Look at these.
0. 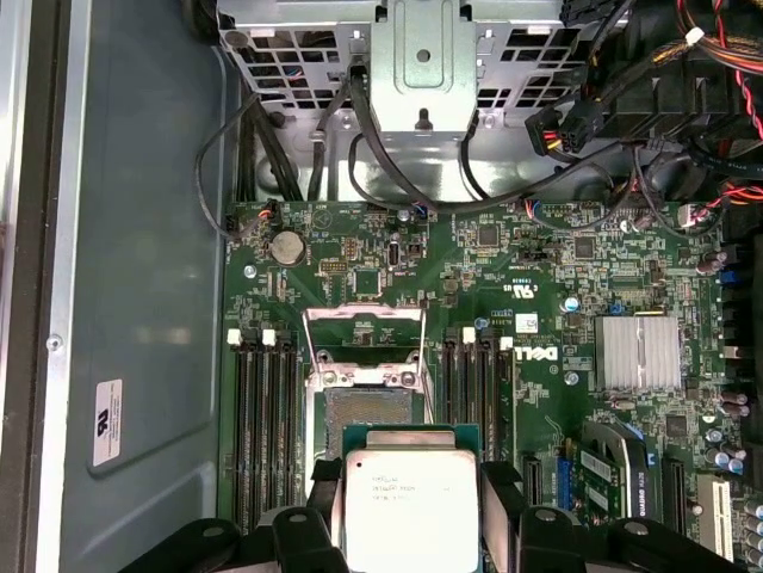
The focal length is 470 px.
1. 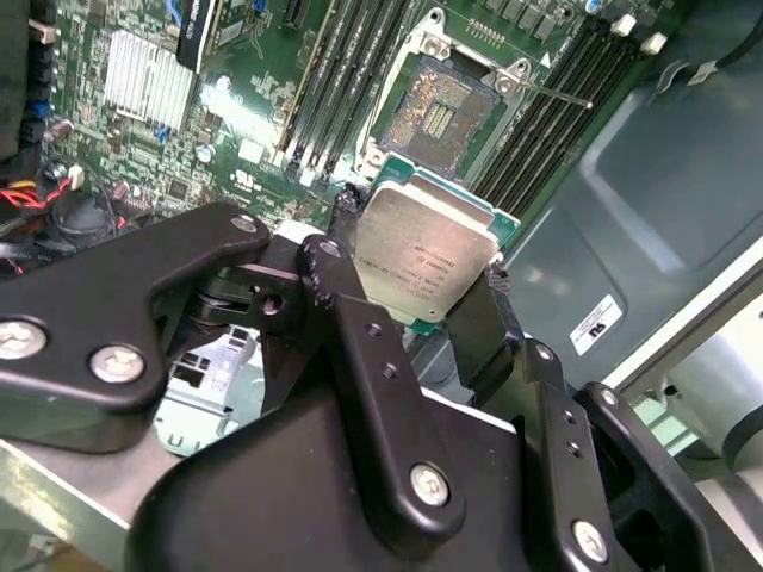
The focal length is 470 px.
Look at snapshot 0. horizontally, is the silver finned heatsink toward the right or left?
Right

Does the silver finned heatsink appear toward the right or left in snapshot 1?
Left

